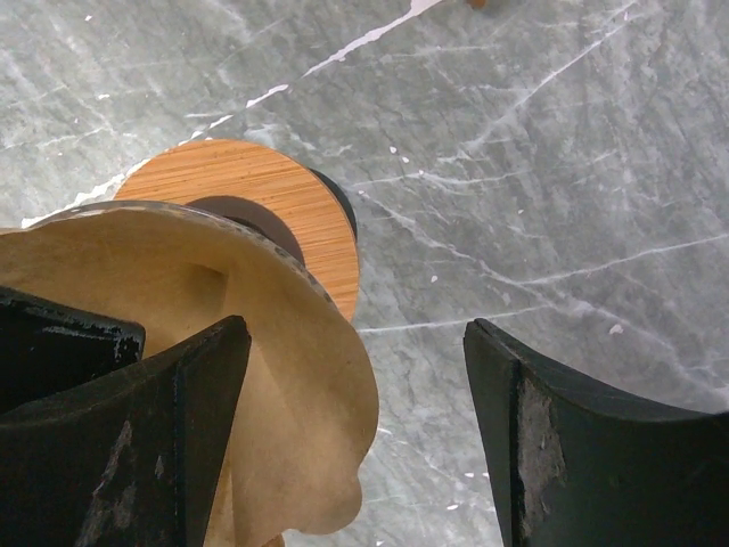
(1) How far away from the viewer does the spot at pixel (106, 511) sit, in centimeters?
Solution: 7.1 cm
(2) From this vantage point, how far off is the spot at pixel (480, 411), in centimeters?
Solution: 12.9 cm
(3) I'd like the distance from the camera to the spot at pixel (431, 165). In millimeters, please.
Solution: 303 mm
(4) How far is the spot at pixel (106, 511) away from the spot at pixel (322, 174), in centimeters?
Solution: 25.1 cm
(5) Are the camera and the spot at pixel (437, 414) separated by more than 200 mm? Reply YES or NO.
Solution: YES
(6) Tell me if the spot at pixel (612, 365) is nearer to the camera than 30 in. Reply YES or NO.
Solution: YES
